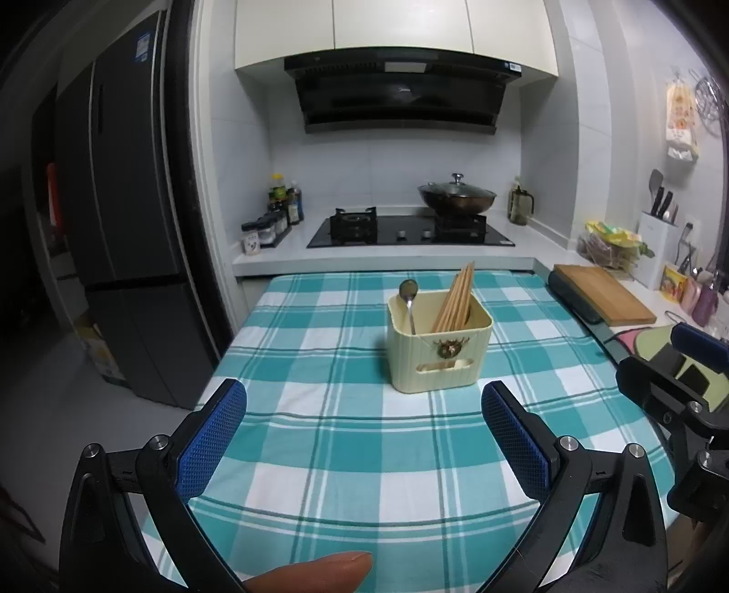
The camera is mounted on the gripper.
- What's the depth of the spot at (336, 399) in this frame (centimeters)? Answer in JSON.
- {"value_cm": 45.0}
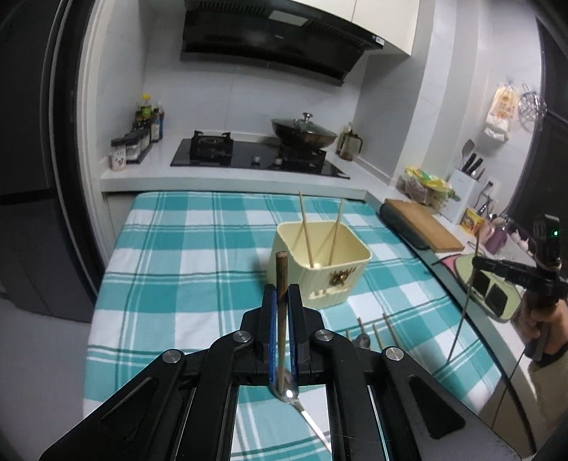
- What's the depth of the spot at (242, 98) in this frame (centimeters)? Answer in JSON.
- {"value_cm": 106.2}
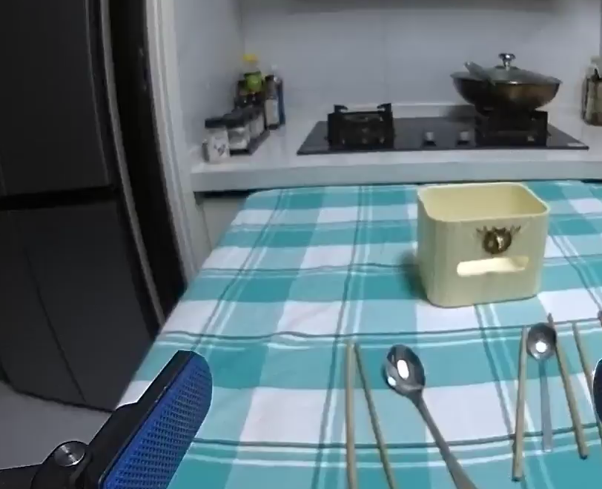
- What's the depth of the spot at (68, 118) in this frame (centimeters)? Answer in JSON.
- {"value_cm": 100.5}
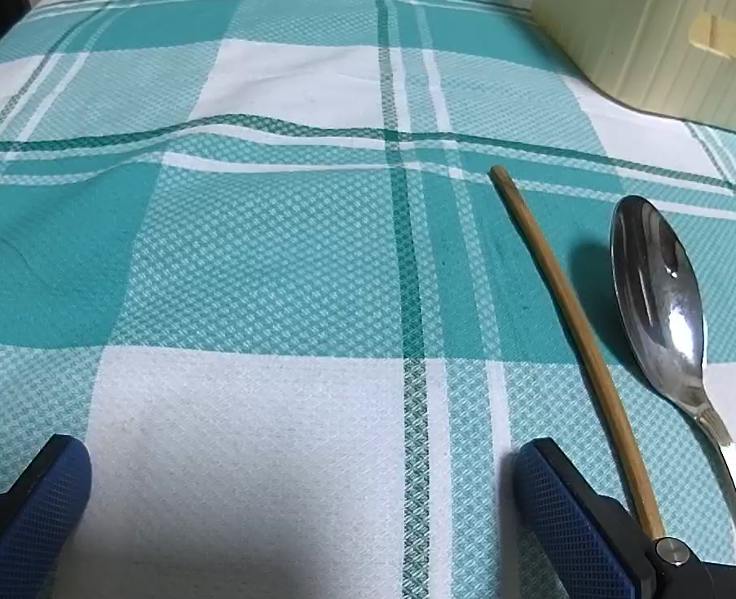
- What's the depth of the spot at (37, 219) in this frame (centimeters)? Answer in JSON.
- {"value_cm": 14.0}
